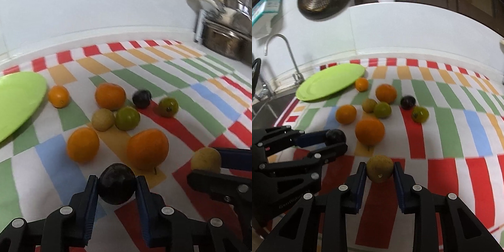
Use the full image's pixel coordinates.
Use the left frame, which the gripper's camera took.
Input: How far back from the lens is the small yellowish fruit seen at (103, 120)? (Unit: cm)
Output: Close to 18.1 centimetres.
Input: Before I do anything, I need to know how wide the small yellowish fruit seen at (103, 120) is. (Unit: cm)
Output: Maybe 2.7 centimetres.
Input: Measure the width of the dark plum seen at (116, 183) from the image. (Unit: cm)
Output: About 3.0 centimetres.
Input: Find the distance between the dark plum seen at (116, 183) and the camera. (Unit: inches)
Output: Around 4.3 inches.
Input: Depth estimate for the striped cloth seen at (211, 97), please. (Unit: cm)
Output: That's 25.7 centimetres.
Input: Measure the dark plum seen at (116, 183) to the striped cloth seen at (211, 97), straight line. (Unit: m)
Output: Straight line: 0.253 metres.
